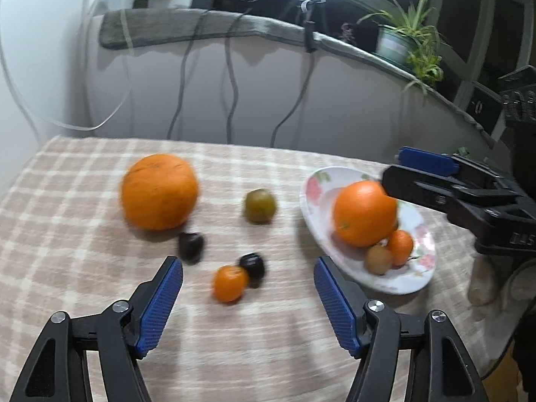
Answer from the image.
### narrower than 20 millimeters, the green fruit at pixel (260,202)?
No.

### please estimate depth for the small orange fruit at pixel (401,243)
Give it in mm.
About 193 millimeters.

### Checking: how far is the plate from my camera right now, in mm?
About 253 millimeters.

